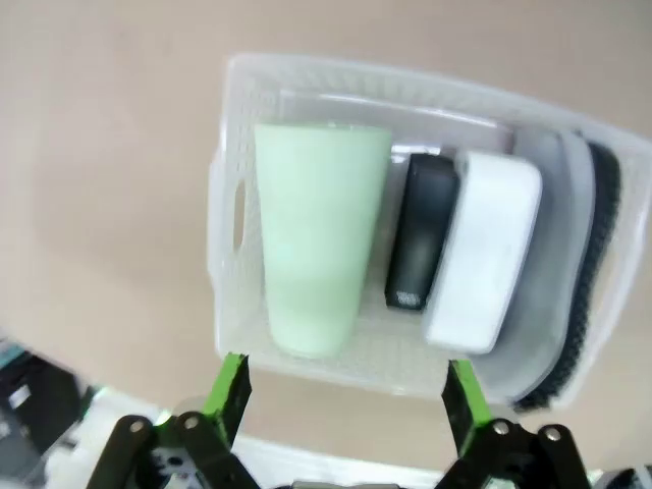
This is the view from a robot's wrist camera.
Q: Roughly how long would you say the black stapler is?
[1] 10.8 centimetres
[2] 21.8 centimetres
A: 1
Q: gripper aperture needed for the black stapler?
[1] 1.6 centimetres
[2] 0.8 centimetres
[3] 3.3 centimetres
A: 3
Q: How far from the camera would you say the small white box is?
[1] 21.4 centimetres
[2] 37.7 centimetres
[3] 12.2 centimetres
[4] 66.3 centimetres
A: 1
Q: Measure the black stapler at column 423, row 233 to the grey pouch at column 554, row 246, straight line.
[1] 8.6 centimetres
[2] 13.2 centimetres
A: 1
